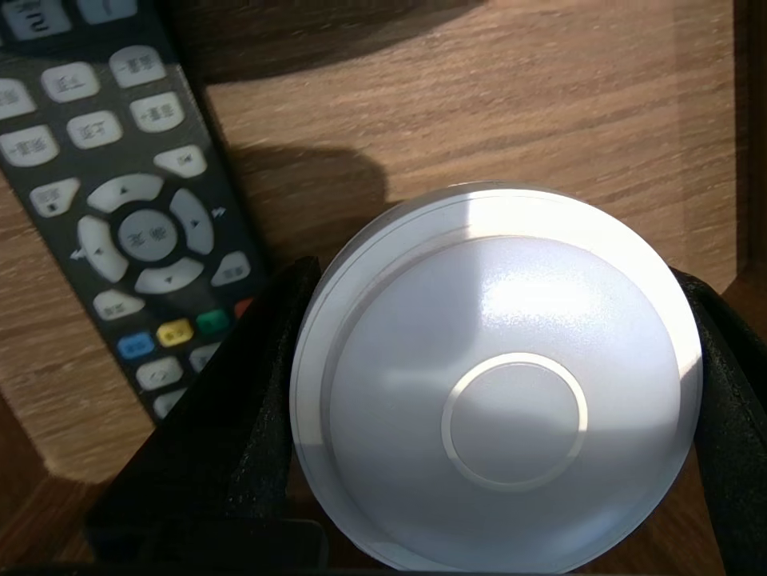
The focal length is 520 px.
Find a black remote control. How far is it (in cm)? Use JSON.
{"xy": [62, 70], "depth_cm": 11.4}
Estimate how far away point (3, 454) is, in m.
0.145
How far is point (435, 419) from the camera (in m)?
0.087
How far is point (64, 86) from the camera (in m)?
0.115
